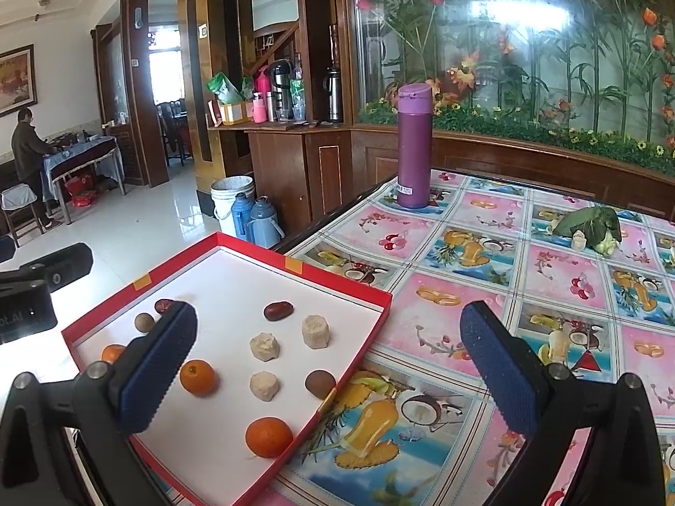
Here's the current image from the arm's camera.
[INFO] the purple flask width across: 5.9 cm
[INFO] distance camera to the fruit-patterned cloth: 30.1 cm
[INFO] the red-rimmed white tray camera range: 32.9 cm
